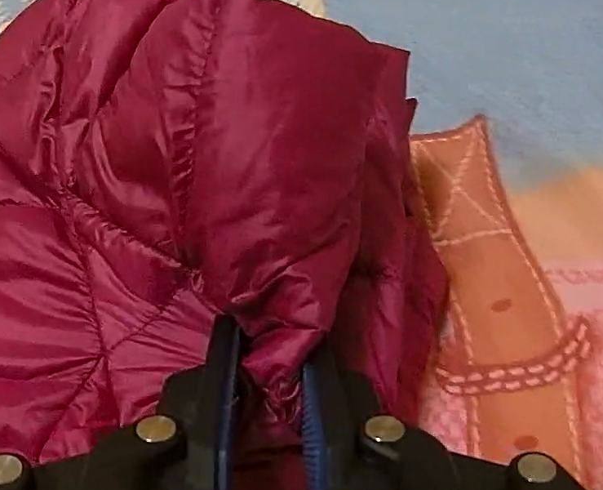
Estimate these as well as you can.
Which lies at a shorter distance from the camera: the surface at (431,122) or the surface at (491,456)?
surface at (491,456)
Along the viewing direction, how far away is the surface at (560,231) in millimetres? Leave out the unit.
197
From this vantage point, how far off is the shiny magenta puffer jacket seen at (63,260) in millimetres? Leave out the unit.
143
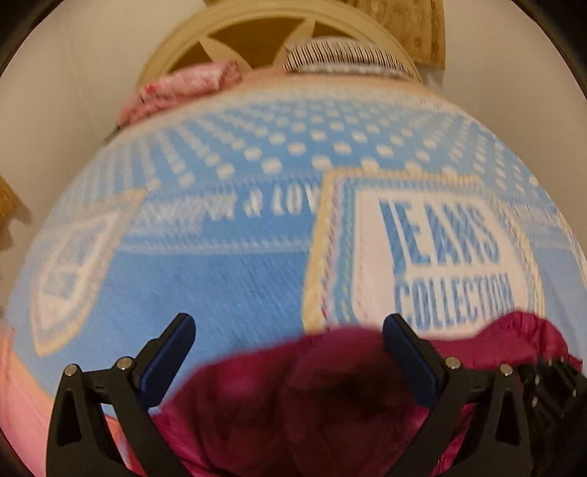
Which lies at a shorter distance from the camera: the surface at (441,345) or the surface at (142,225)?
surface at (441,345)
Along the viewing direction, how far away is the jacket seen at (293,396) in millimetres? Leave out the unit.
126
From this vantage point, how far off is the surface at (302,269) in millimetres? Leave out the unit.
212
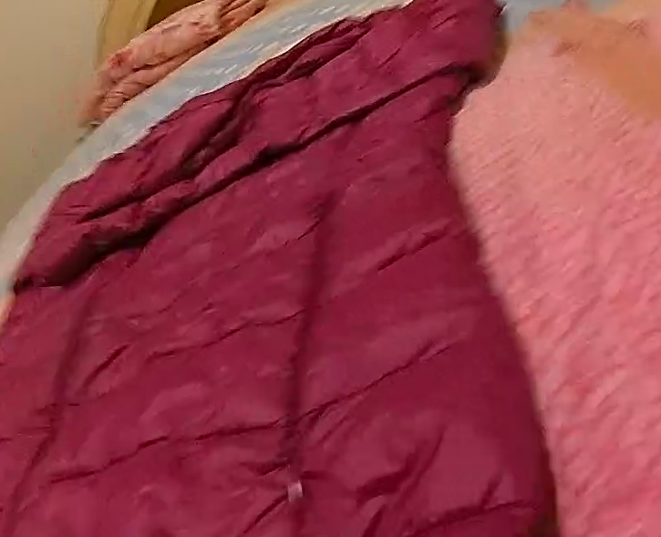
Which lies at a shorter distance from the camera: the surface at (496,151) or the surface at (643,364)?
surface at (643,364)
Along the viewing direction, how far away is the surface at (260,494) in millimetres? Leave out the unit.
155
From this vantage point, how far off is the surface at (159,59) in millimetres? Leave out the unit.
1479
